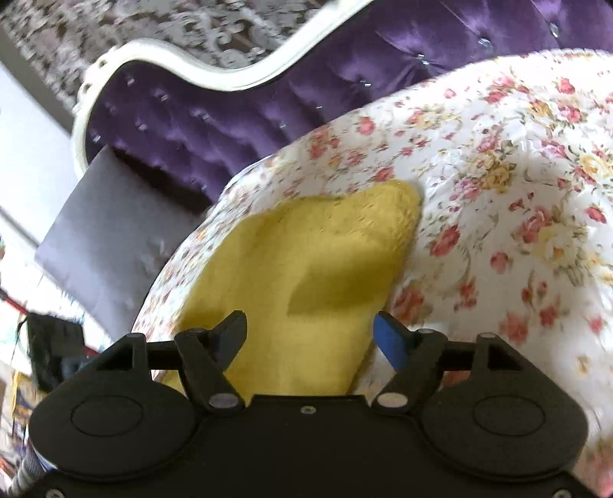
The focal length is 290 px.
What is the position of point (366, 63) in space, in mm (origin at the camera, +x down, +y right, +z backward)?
(-265, 81, -333)

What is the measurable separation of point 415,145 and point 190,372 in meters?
0.280

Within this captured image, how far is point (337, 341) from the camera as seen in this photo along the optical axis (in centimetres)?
16.0

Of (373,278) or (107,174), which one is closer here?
(373,278)

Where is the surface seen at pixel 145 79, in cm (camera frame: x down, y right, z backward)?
(-42.6, -40.1, -52.5)

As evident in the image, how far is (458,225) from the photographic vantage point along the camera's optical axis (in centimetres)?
17.6

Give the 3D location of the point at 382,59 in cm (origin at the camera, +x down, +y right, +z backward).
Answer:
(-26.2, 10.1, -31.6)

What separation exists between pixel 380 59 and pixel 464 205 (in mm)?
267

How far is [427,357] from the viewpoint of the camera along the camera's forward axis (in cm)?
7.5

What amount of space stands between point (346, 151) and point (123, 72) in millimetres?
653

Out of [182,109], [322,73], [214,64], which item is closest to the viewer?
[322,73]

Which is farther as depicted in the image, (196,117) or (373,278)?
(196,117)

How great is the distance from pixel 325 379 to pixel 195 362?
0.098 m

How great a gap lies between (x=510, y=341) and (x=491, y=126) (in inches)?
7.35

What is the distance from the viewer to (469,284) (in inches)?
5.76

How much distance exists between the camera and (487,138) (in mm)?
194

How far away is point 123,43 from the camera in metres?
0.484

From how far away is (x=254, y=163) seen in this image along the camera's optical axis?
59.6cm

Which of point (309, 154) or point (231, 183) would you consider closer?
point (309, 154)

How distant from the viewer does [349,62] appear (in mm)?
346

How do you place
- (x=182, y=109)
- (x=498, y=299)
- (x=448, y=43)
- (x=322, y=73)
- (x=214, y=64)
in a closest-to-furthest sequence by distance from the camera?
1. (x=498, y=299)
2. (x=448, y=43)
3. (x=322, y=73)
4. (x=214, y=64)
5. (x=182, y=109)

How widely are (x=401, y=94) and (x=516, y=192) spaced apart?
219mm

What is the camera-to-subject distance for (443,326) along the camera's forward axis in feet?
0.471
